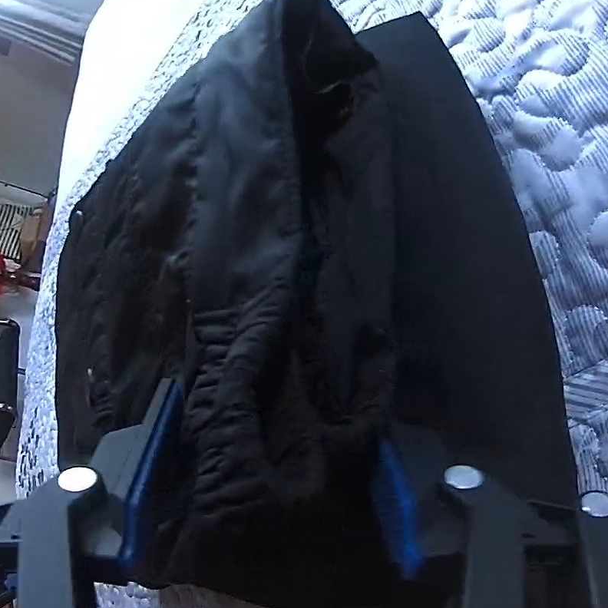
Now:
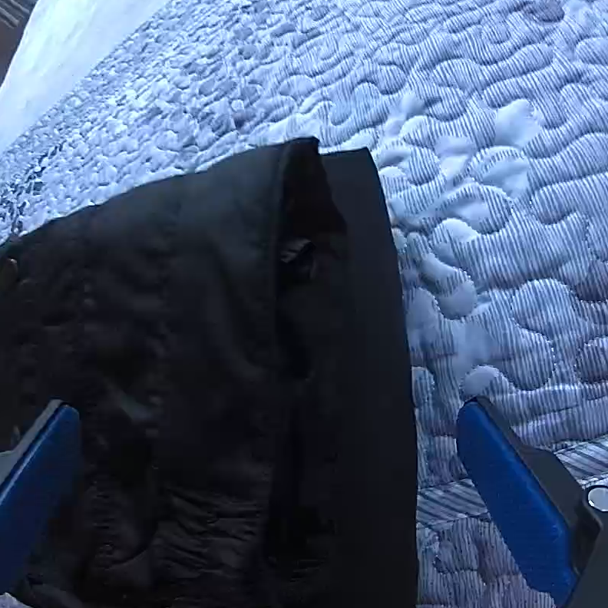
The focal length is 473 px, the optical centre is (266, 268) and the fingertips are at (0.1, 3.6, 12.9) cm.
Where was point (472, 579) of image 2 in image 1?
out of view
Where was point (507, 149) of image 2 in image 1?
out of view
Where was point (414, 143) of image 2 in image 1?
[475, 17]
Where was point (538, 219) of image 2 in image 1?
out of view
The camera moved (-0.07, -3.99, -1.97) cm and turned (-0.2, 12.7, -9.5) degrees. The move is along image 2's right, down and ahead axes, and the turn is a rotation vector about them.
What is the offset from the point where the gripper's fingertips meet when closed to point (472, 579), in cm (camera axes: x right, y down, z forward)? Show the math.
Same point in image 1: out of view, so can't triangulate
Estimated depth ≈ 14.0 cm
Right of the camera ≈ 7.9 cm
Down from the camera ≈ 12.0 cm
Offset = (right, down, depth) − fingertips = (7.9, 12.0, 14.0) − (0.1, 3.6, 12.9) = (7.8, 8.4, 1.1) cm
Would the fingertips close on that exact spot? no
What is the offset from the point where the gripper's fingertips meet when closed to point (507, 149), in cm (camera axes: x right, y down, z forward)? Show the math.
Same point in image 1: out of view, so can't triangulate
Estimated depth ≈ 18.1 cm
Right of the camera ≈ 10.4 cm
Down from the camera ≈ -5.1 cm
Offset = (right, down, depth) − fingertips = (10.4, -5.1, 18.1) − (0.1, 3.6, 12.9) = (10.3, -8.7, 5.2) cm
Would the fingertips close on that exact spot? no
